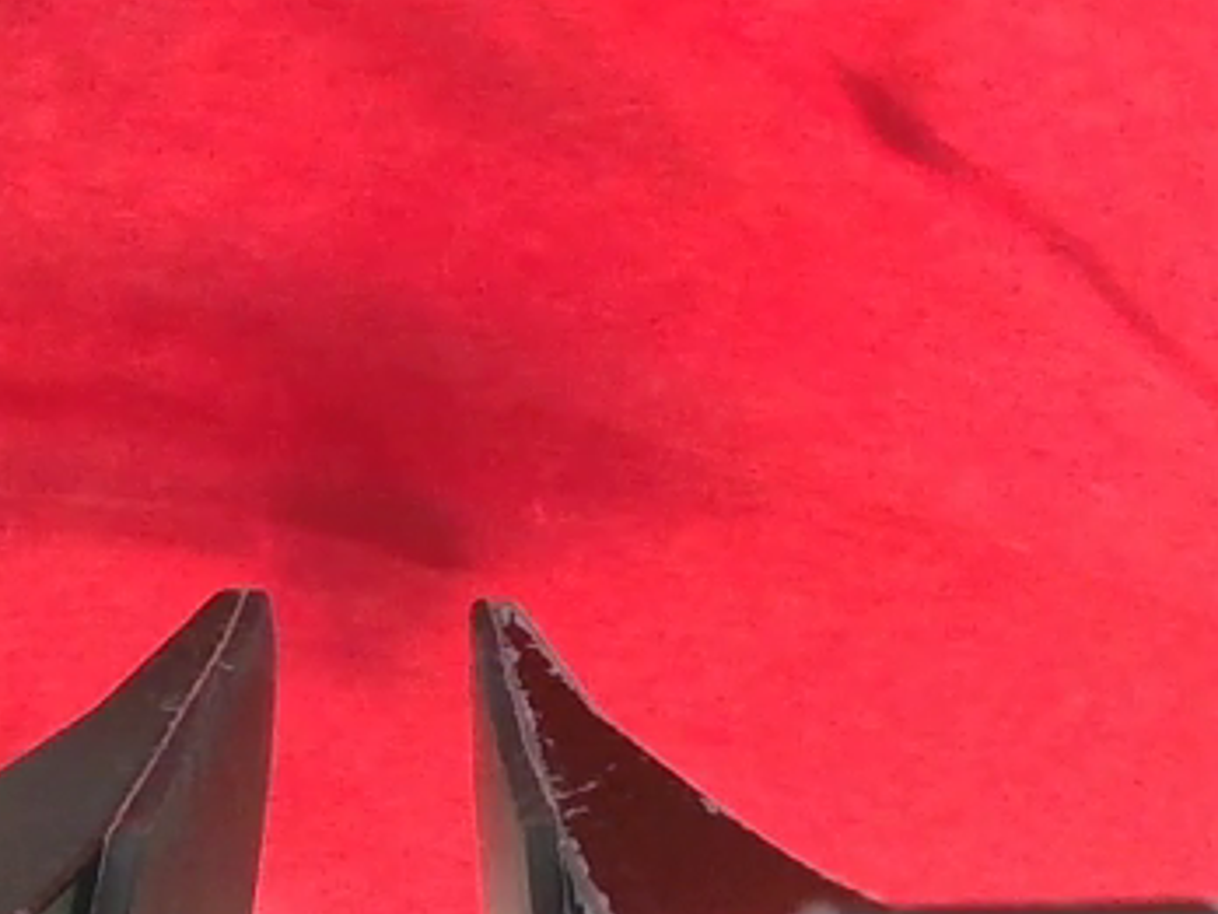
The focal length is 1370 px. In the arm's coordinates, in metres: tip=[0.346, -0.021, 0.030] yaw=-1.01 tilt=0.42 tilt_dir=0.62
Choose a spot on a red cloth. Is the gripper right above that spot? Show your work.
Red cloth: at (764, 113)
Going straight down, the gripper lands at: (376, 539)
Gap right in the image ≈ 0.040 m
Gap up in the image ≈ 0.051 m
Image right, in the arm's axes = (cos(yaw), sin(yaw)) = (cos(-1.01), sin(-1.01)) = (0.532, -0.847)
Image up, in the arm's axes = (-sin(yaw), cos(yaw)) = (0.847, 0.532)
Move = gap right × image right + gap up × image up = 0.040 × (0.532, -0.847) + 0.051 × (0.847, 0.532) = (0.064, -0.007) m
Target = tip + move = (0.346, -0.021) + (0.064, -0.007) = (0.410, -0.028) m
Length of the move = √(0.064² + (-0.007)²) = 0.064 m
Lined up (within 0.02 m)? 0.064 ≥ 0.02, so no
